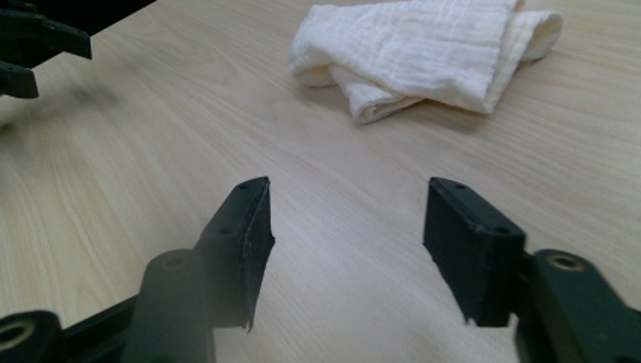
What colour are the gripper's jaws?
Black
From the camera, how far is point (x=124, y=214), in cm? A rough figure will do.
23 cm
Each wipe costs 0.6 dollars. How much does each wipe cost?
0.6 dollars
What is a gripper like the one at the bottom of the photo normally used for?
Grasping and holding objects
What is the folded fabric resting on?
The folded fabric is on a light wood-grain surface.
Given 40 cm, is the cloth @ (x=422, y=52) nearer the camera than that? True or false?
True
Out of point (x=357, y=83) and point (x=251, y=294), which one is the farther away?
Point (x=357, y=83)
what's the real distance point (x=349, y=89) to the cloth @ (x=422, y=52)
Use cm. A rough figure will do.
5 cm
